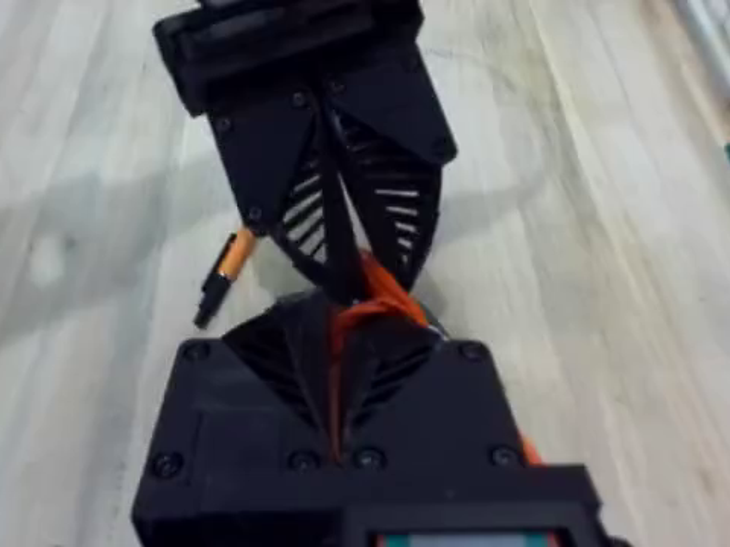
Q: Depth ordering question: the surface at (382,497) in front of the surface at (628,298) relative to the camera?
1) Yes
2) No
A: 1
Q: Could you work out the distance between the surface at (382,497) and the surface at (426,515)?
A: 8 mm
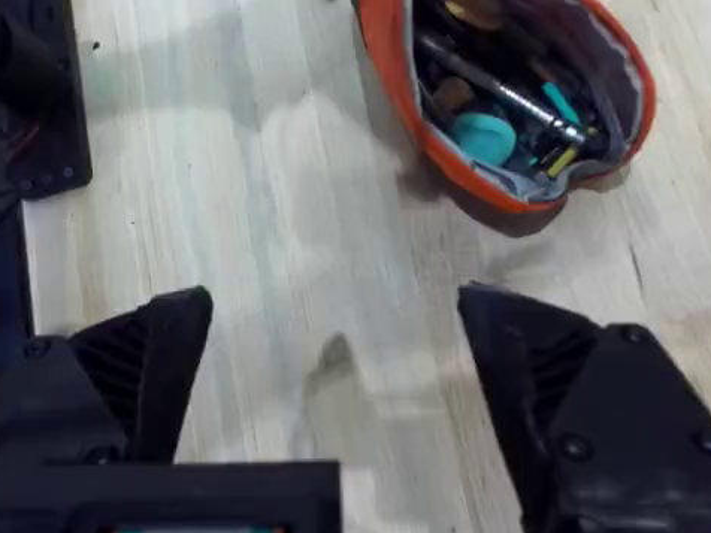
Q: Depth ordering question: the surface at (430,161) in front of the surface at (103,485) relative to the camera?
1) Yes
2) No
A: 2
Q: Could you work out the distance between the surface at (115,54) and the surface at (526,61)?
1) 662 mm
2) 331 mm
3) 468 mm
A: 2
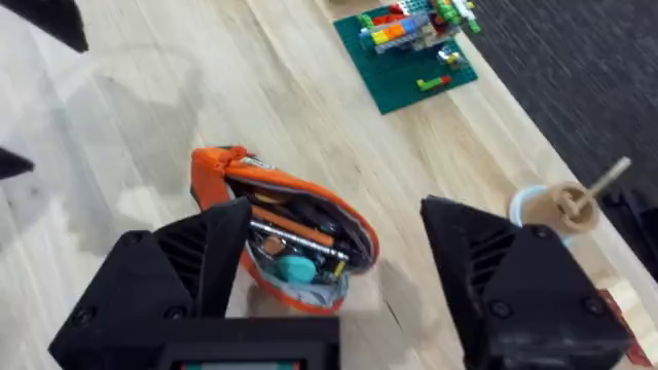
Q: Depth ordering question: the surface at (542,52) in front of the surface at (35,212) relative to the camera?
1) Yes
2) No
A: 2
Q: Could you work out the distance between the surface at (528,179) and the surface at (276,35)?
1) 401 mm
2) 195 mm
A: 1
